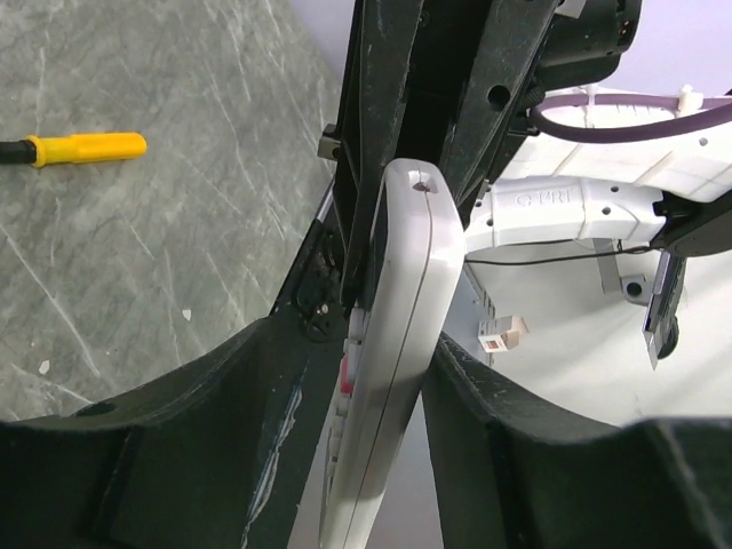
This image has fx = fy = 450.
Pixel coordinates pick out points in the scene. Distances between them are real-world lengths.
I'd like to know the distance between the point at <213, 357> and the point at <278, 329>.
336 millimetres
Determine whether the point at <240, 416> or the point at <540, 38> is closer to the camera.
the point at <240, 416>
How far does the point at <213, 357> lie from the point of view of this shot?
107 millimetres
